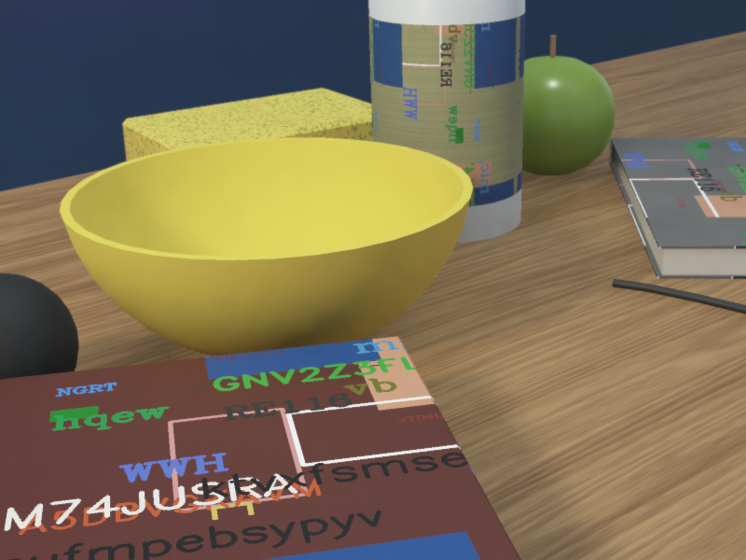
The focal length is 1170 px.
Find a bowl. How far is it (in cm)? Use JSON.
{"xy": [267, 219], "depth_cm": 44.2}
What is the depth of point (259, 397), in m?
0.297
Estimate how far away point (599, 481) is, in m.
0.302
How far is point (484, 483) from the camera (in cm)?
30.3
